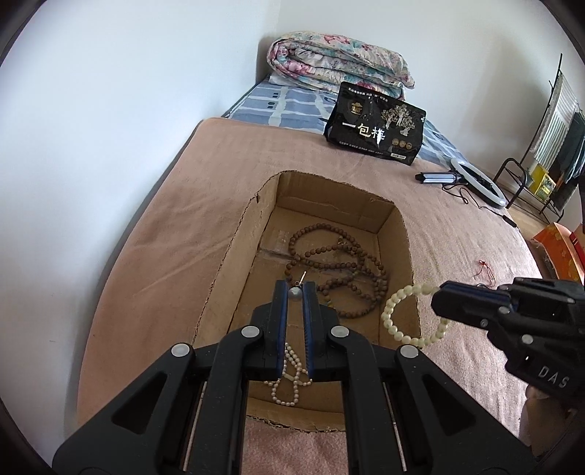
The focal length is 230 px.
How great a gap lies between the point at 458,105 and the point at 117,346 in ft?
7.201

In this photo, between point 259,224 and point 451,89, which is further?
point 451,89

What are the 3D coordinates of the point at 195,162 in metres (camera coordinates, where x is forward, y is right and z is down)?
(0.367, -0.176, -0.123)

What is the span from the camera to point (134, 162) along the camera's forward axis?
0.256 m

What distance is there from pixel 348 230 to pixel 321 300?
0.381ft

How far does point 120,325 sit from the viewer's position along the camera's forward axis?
169 millimetres

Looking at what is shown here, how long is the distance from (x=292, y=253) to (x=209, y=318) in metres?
0.131

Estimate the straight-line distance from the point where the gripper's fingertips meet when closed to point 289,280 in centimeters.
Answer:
11.4

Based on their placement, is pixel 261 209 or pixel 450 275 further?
pixel 450 275

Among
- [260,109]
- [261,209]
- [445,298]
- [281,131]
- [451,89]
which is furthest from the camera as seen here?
[451,89]

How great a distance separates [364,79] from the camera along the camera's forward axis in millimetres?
895

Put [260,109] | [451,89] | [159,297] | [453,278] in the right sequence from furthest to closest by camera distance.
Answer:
[451,89], [260,109], [453,278], [159,297]

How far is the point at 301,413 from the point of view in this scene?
0.143m

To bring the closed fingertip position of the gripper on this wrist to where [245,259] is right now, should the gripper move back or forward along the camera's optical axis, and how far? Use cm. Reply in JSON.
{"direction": "forward", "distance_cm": 9.9}

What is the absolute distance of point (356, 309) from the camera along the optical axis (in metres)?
0.230

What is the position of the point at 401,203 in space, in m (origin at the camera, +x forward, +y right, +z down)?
(0.390, 0.204, -0.050)

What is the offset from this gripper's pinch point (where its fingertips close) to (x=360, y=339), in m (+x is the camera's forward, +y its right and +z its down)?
(-0.058, 0.025, 0.005)

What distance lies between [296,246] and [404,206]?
24.0 centimetres

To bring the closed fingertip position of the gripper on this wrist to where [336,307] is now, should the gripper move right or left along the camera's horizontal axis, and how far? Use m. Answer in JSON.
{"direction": "right", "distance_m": 0.046}

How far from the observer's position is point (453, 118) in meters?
1.352

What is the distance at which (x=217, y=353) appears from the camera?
0.065m

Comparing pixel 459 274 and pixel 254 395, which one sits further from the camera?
pixel 459 274

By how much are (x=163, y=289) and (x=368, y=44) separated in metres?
1.219

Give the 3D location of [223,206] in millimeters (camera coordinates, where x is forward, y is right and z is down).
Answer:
(307, -99, -34)

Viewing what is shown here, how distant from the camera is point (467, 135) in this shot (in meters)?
1.420

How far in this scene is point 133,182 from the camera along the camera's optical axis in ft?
0.863

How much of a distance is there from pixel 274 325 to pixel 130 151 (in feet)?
1.006
